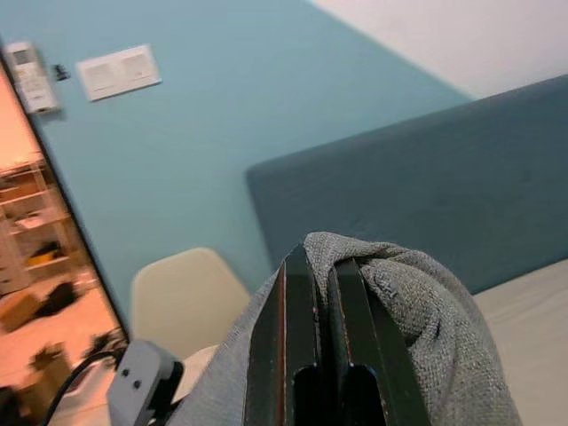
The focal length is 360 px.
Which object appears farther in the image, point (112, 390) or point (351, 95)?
point (351, 95)

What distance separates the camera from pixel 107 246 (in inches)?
35.45

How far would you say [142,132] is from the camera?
34.40 inches

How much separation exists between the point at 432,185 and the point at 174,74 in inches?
26.84

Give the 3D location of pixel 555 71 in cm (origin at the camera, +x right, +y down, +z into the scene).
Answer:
(73.3, -37.3, 97.4)

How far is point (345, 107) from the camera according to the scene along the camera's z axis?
92.0 cm

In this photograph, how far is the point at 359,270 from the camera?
0.09 metres

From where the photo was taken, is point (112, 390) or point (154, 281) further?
point (154, 281)

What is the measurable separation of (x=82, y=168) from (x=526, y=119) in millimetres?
1099

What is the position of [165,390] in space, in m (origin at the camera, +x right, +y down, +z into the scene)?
(-0.078, 0.119, 0.235)

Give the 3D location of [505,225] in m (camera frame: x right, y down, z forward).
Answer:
(0.559, 0.043, 0.907)

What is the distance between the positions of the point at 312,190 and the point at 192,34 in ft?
1.55

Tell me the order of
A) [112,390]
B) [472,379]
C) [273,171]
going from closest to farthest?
[472,379] < [112,390] < [273,171]

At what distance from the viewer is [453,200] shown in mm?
886

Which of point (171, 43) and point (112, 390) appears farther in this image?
point (171, 43)

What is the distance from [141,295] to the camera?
35.44 inches

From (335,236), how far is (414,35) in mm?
980

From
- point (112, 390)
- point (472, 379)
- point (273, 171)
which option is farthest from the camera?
point (273, 171)

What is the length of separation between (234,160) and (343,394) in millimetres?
861

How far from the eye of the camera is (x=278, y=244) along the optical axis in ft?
2.79

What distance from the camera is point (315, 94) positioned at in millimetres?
906

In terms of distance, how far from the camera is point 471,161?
0.88 m

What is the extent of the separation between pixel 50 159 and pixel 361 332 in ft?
3.29
